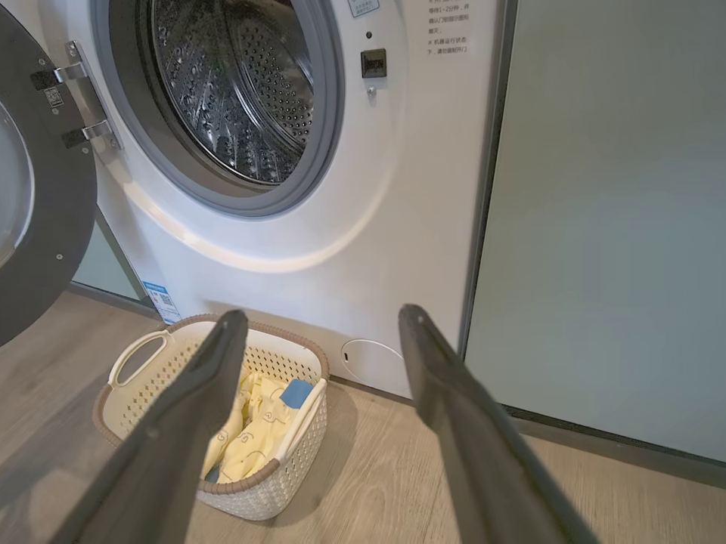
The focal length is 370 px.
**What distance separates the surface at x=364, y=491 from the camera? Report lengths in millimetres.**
Around 496 millimetres.

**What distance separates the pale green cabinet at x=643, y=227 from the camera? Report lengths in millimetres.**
Around 312 millimetres.

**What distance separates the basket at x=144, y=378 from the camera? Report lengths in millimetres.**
Around 518 millimetres.

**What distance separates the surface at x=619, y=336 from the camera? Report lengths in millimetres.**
Around 381 millimetres.

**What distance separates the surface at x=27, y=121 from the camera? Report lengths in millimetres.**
Around 384 millimetres.

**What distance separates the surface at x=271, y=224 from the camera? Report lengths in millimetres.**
Around 481 millimetres.

